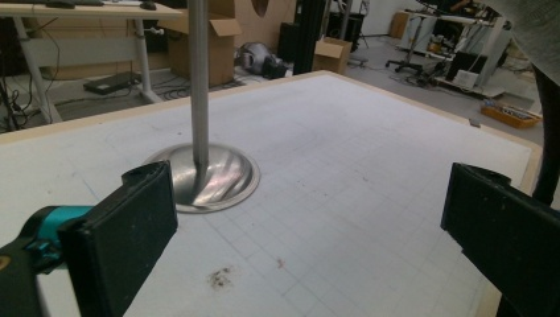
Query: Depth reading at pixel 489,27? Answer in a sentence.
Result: Pixel 489,27 has a depth from the camera of 127.1 in.
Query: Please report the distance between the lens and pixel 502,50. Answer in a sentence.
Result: From the viewpoint of this photo, pixel 502,50 is 126.4 in away.
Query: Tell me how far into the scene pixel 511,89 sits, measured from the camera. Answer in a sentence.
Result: The depth at pixel 511,89 is 134.5 in.
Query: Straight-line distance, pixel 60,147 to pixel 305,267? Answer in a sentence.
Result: The 3D distance between pixel 60,147 and pixel 305,267 comes to 14.0 in.
